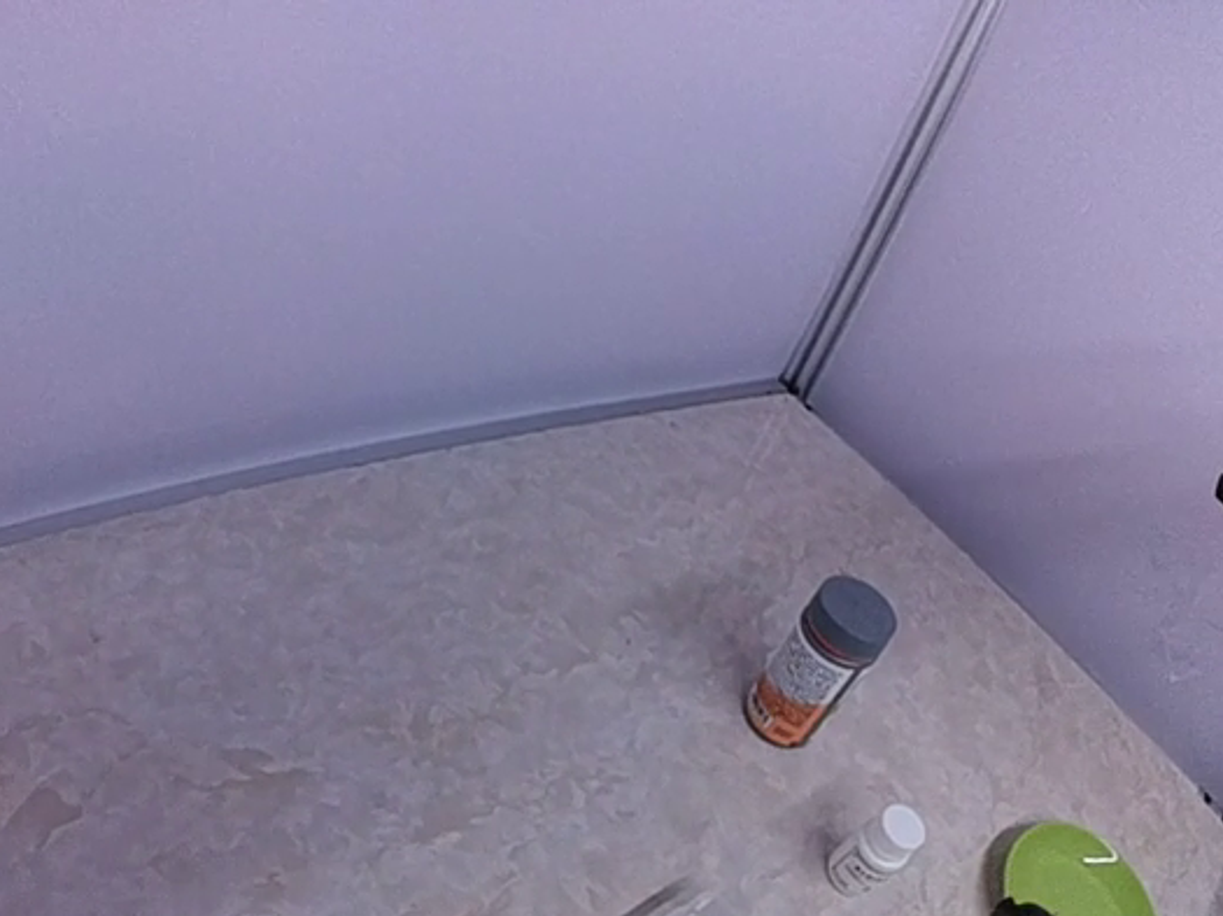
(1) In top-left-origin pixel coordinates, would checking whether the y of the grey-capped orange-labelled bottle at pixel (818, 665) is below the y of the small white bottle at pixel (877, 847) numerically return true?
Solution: Yes
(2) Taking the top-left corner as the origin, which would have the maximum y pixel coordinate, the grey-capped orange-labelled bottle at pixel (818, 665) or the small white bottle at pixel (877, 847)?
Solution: The small white bottle
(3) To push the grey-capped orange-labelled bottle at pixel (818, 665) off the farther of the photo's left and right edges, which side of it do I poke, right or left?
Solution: Right
